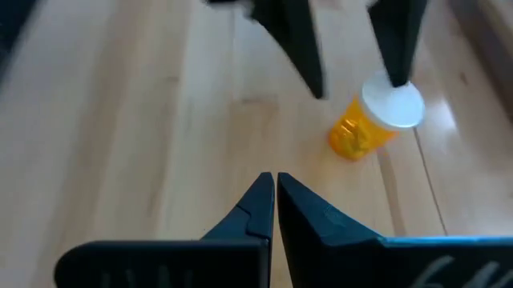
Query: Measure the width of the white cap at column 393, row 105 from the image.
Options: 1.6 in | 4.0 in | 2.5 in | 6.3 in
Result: 1.6 in
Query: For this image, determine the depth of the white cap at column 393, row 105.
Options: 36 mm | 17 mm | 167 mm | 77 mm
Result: 167 mm
